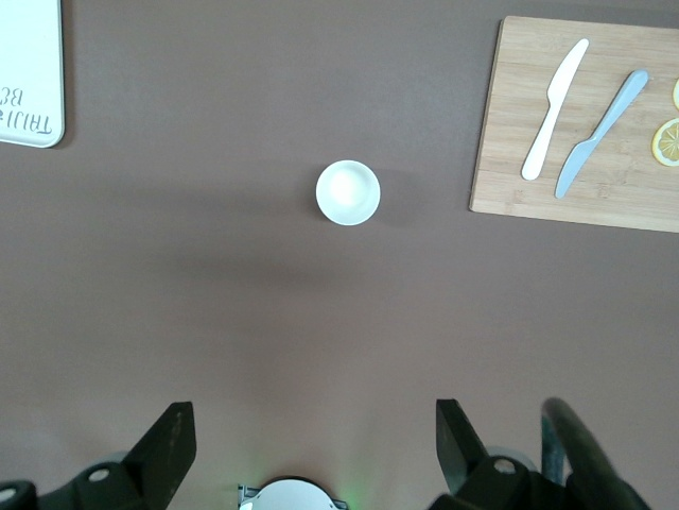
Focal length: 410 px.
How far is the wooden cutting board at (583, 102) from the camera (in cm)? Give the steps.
True span ≈ 24.0 cm
Endpoints: (574, 221), (589, 23)
Span in pixels = √((589 - 574)² + (221 - 23)²) = 199 px
Depth = focal length · true span / span in pixels = 410 · 24.0 / 199 = 49.4 cm
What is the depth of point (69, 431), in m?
0.688
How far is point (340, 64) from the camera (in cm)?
52.4
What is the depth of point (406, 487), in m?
0.683
